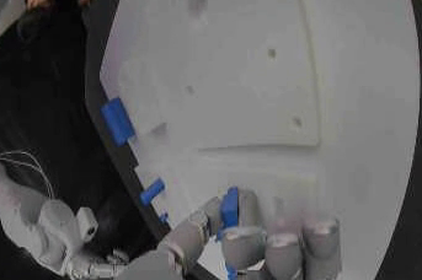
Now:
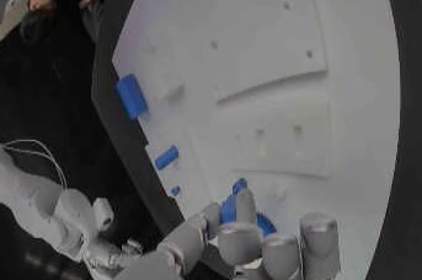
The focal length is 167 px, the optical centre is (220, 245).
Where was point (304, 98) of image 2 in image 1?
[290, 166]
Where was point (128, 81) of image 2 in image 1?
[115, 105]
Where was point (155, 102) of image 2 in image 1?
[141, 131]
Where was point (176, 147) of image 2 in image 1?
[162, 181]
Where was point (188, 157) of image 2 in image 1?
[174, 192]
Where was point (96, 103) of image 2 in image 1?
[90, 111]
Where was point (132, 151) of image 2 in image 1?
[125, 165]
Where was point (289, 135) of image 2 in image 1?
[271, 204]
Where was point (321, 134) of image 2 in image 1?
[306, 211]
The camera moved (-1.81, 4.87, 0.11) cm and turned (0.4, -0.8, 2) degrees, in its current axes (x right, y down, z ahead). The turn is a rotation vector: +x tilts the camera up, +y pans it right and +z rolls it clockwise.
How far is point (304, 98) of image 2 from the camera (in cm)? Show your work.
Same point in image 1: (290, 166)
Lens distortion: too large to triangulate
Estimated depth ≈ 10.3 cm
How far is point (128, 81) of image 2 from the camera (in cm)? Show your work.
Same point in image 1: (115, 105)
Lens distortion: too large to triangulate
Estimated depth ≈ 19.5 cm
